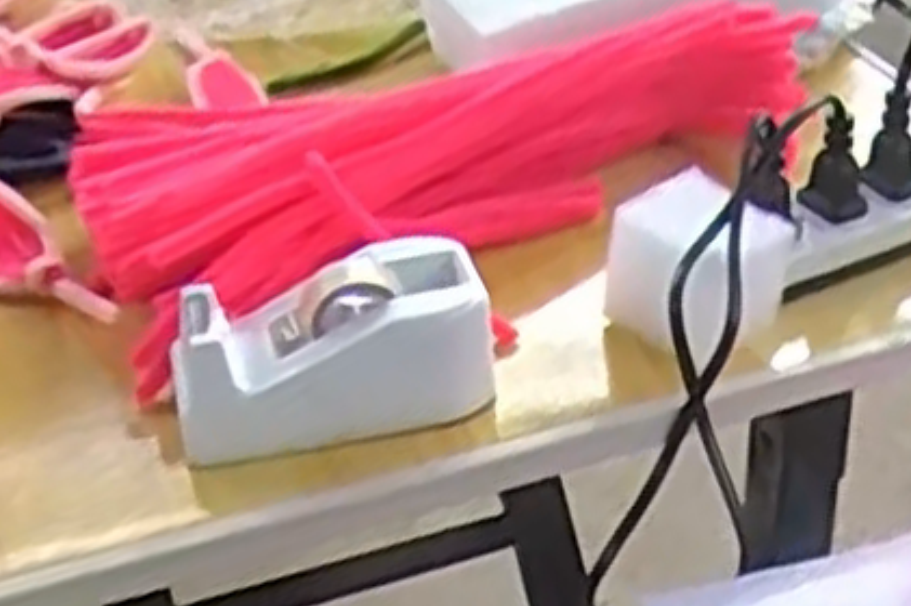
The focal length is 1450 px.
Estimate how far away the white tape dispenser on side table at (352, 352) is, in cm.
47.8
